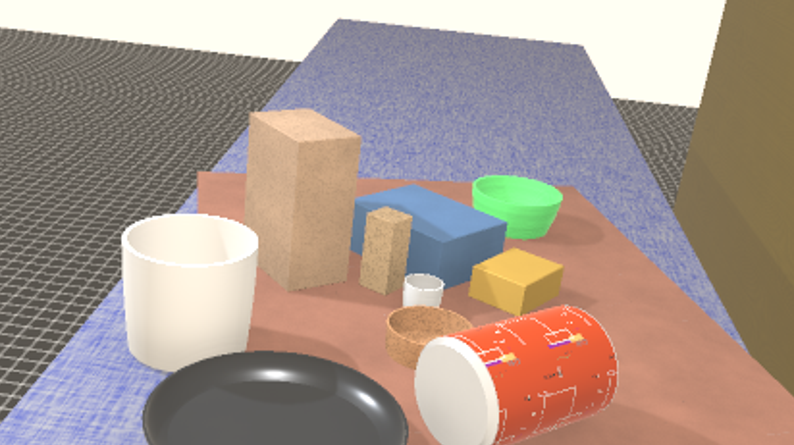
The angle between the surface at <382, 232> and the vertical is 0°.
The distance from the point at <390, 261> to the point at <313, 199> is 0.081 m.
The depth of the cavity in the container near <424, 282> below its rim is 0.020 m.
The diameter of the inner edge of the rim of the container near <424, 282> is 0.029 m.
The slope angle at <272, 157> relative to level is 90°.
